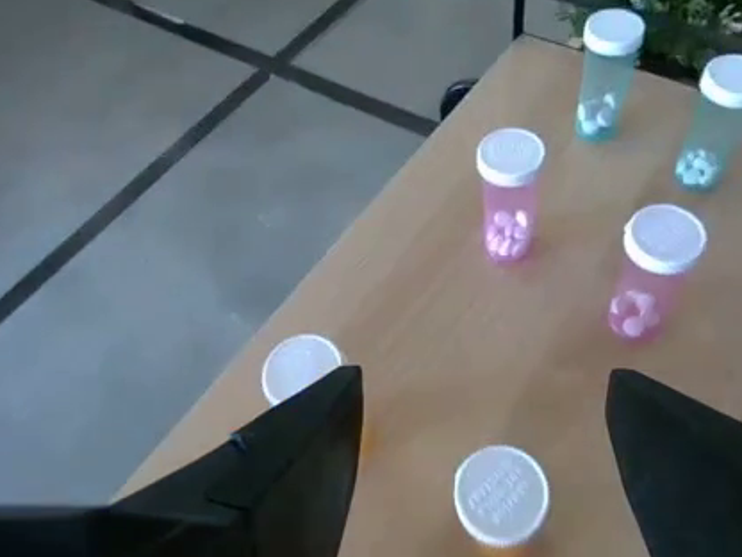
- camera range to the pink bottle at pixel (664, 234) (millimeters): 200
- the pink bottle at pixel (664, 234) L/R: right
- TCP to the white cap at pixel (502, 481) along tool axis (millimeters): 37
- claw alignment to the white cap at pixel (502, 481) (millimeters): right 6, down 48
